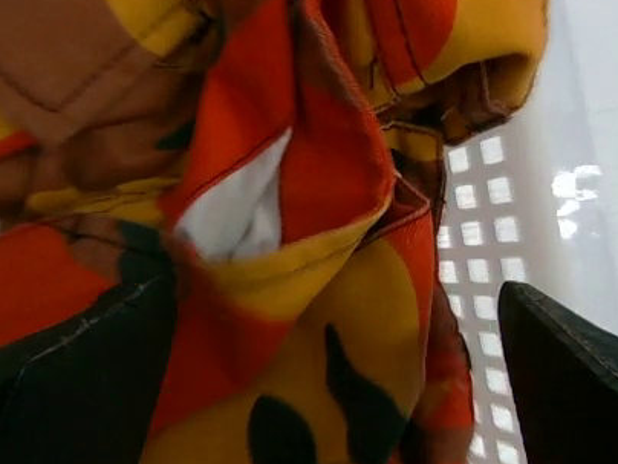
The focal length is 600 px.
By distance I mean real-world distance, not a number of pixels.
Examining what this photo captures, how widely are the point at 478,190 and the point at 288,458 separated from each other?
0.476ft

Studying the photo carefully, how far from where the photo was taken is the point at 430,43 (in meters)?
0.12

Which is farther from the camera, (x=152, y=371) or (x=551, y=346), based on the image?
(x=152, y=371)

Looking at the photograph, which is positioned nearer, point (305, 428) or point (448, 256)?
point (305, 428)

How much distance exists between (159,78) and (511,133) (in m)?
0.15

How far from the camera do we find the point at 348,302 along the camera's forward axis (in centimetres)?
13.5

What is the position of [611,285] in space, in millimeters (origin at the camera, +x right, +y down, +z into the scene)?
(133, 24, 253)

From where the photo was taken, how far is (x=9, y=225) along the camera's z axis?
0.20 metres

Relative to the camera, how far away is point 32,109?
16.6cm

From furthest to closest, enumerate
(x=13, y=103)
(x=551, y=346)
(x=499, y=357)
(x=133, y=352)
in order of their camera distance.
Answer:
(x=499, y=357) → (x=13, y=103) → (x=133, y=352) → (x=551, y=346)

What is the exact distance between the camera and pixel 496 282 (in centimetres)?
24.4

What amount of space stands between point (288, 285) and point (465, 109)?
5.4cm

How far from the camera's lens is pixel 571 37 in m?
0.26

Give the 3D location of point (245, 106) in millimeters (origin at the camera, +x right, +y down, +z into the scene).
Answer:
(-14, -28, 137)

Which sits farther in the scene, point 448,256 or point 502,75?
point 448,256

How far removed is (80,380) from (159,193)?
0.08 meters

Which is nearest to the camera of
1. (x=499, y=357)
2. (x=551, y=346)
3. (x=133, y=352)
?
(x=551, y=346)

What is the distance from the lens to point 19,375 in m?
0.09

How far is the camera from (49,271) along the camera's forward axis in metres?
0.17

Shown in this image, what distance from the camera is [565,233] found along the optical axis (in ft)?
0.82

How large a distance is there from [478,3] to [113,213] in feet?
0.36

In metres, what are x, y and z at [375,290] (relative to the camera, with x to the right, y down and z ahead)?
(0.015, 0.013, 0.132)
